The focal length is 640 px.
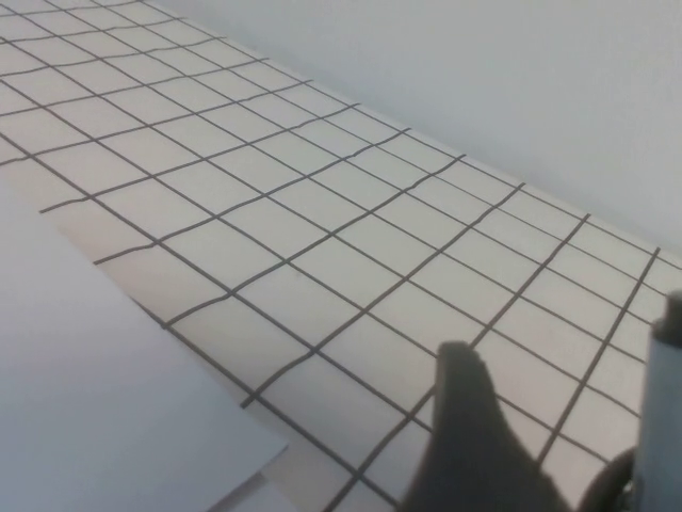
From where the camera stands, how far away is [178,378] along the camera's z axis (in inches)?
7.52

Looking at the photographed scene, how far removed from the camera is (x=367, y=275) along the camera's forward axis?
32.1 cm

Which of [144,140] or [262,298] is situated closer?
[262,298]

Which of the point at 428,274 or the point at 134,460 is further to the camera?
the point at 428,274

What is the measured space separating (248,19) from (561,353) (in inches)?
14.90

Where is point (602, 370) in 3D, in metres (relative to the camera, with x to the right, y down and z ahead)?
(0.128, 0.051, 0.307)

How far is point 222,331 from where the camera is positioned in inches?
10.41

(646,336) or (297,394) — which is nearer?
(297,394)

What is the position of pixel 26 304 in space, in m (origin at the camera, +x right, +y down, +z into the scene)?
(-0.095, 0.013, 0.202)

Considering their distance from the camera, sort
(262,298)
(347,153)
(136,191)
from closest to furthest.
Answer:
(262,298), (136,191), (347,153)

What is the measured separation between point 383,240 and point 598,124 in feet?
0.572

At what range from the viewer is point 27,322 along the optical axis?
197mm

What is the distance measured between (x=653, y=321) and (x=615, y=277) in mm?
39

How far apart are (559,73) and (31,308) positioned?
13.75 inches

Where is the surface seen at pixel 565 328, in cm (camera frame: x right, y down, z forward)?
(11.8, 3.3, 32.9)

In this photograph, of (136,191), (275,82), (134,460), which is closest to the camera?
(134,460)

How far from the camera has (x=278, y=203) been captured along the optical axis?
0.358m

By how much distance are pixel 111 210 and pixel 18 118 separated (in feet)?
0.329

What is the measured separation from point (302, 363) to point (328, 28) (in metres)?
0.326

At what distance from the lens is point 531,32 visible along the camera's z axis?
41.6 cm

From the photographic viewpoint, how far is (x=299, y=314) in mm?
284

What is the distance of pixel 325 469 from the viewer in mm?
222

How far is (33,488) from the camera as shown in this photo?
0.506ft
